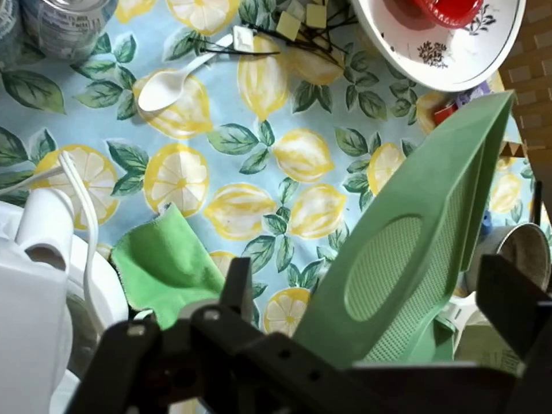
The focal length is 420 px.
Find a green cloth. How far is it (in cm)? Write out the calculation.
Location: (171, 276)
Edges: (136, 227), (185, 305)
Size in pixels = √((185 - 136)² + (305 - 227)²) = 92 px
Physical size ≈ 9.1 cm
Distance from the camera = focal length × physical size / size in pixels = 420 × 9.1 / 92 = 41.5 cm
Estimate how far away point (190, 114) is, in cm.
44.2
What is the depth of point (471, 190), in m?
0.287
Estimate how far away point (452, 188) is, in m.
0.164
